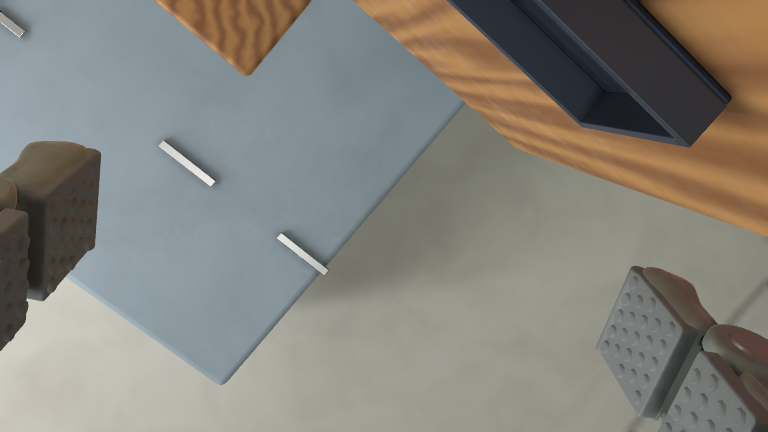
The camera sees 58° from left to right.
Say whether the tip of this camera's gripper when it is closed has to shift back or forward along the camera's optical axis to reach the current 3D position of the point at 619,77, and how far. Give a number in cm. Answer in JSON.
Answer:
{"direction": "forward", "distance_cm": 16.4}

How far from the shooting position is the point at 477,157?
317.0 cm

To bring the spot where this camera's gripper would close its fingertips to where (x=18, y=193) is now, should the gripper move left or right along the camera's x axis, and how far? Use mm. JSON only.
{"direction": "left", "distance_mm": 60}

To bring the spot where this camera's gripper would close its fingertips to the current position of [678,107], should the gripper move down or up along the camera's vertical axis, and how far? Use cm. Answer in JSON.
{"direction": "up", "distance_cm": 5.8}

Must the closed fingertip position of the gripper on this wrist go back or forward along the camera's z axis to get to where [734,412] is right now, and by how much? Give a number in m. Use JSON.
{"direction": "back", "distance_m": 0.039}

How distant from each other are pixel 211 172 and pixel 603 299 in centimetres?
203.0

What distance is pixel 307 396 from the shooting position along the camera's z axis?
130.33 inches

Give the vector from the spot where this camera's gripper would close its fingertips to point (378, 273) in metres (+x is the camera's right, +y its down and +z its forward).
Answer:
(-0.023, 0.260, 3.078)

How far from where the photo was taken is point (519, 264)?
329.7cm

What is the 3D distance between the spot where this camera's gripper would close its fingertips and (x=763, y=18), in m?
0.187

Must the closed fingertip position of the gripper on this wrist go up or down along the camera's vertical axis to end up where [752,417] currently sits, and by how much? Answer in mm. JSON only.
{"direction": "down", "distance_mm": 23}

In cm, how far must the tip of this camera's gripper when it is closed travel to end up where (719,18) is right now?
19.9

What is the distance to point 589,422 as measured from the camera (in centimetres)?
351.1

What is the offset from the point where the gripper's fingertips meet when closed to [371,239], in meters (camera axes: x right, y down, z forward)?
(-0.055, 0.100, 3.041)

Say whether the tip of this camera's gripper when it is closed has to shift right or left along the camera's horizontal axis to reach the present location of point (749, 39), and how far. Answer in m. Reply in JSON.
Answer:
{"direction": "right", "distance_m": 0.144}

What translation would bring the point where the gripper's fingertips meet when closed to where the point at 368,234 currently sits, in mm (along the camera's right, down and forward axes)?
(-69, 77, 3035)

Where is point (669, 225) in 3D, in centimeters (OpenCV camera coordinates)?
(138.0, 4.6, 334.4)

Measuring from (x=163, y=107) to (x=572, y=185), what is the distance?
188.9cm

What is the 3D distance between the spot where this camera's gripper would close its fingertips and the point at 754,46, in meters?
0.203

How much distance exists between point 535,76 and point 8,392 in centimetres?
337.2
